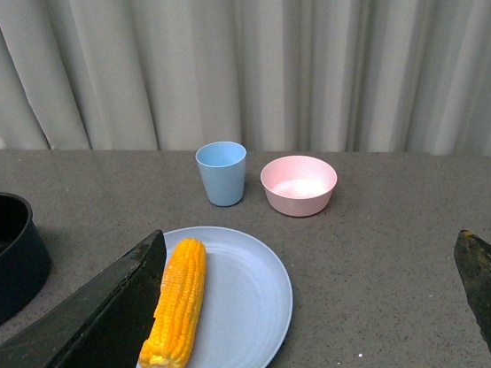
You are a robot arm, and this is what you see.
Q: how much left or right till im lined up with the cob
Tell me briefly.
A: Estimate: 10.2 centimeters to the left.
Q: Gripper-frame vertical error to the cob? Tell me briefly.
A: 23.0 centimeters down in the tool frame.
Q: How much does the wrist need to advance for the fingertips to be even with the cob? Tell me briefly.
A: About 11.0 centimeters.
